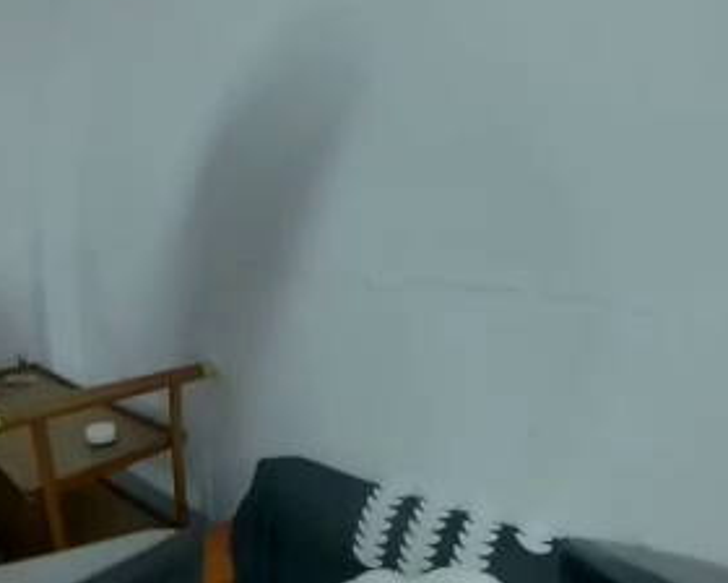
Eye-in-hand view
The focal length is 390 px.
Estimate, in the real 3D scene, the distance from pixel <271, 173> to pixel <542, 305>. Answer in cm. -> About 41 cm apart.
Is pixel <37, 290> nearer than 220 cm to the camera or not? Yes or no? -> yes
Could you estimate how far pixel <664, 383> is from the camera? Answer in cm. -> I'd estimate 34 cm.
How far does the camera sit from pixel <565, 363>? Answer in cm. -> Roughly 39 cm from the viewpoint.
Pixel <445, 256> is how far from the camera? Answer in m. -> 0.45 m or so.
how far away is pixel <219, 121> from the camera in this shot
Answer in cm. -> 62 cm or so.
